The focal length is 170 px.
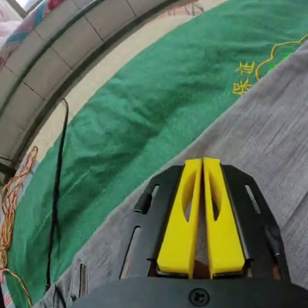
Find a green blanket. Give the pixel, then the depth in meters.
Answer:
[167,86], 0.237 meters

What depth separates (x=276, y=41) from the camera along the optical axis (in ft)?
0.60

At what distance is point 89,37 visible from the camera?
759mm

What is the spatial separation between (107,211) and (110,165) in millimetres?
62

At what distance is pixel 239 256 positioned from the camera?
0.184ft

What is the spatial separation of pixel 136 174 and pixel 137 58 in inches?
9.01

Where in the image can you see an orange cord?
(10, 210)

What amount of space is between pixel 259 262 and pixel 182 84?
8.86 inches

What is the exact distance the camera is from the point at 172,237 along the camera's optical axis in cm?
7.1

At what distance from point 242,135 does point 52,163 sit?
1.064 feet

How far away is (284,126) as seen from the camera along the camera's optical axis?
0.405 ft

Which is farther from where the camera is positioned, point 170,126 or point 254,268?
point 170,126

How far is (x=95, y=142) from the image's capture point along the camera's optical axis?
0.869 ft

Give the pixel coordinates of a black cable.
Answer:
[56, 184]

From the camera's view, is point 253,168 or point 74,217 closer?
point 253,168

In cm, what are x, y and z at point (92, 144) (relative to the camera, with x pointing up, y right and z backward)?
(1.4, -9.4, -26.6)

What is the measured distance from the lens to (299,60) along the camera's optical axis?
0.435ft

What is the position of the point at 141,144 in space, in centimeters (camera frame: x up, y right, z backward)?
(1.2, -1.7, -23.1)

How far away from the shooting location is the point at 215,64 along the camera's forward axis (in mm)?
215

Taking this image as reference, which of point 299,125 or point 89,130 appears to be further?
point 89,130
